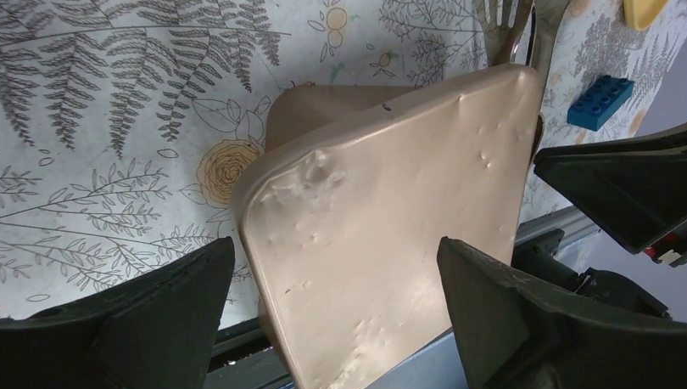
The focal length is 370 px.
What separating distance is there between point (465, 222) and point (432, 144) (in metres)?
0.069

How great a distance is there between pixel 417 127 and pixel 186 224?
13.1cm

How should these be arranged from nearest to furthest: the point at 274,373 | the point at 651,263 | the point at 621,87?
the point at 274,373 → the point at 621,87 → the point at 651,263

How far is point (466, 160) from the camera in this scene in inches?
7.81

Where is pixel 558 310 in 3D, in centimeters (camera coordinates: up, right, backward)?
(-2.4, 4.4, -7.3)

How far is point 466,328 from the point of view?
11.7cm

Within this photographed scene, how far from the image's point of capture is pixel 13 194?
0.477 ft

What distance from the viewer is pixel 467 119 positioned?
184mm

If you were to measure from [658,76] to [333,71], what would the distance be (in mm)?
547

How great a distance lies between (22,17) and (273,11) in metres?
0.095

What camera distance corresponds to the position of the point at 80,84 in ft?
0.468

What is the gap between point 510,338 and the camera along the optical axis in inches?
3.41

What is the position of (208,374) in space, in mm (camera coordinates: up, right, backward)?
(-128, -96, -255)

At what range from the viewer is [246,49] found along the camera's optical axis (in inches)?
6.84

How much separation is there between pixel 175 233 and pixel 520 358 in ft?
0.566

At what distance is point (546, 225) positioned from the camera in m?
0.515

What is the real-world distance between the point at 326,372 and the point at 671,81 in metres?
0.675

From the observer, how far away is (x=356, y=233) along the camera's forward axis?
0.176 metres

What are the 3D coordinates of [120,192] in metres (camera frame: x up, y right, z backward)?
(0.001, -0.104, -0.168)

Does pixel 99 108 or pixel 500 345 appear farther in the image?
pixel 99 108

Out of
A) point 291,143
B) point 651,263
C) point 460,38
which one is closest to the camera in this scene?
point 291,143

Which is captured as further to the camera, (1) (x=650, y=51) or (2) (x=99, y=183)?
(1) (x=650, y=51)
